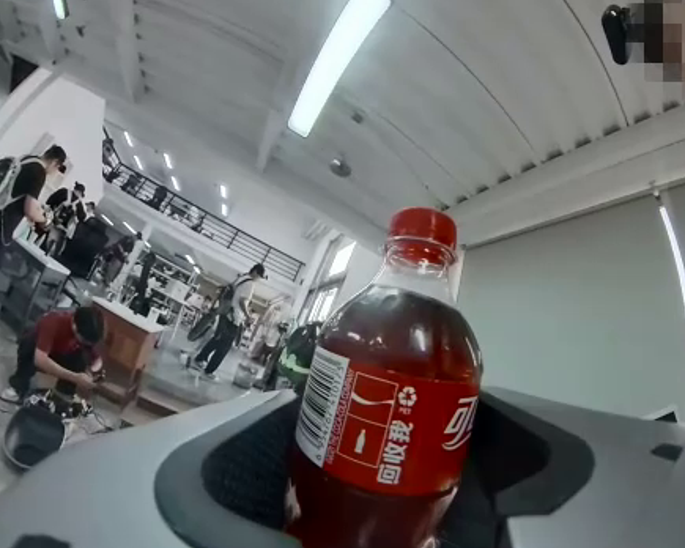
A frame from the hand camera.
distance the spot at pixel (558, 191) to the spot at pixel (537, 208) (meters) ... 0.202
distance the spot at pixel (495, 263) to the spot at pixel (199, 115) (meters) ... 3.322
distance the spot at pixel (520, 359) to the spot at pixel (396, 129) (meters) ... 1.914
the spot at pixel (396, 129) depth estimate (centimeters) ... 165.4
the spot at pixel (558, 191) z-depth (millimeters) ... 1247
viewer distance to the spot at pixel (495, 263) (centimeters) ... 174.8
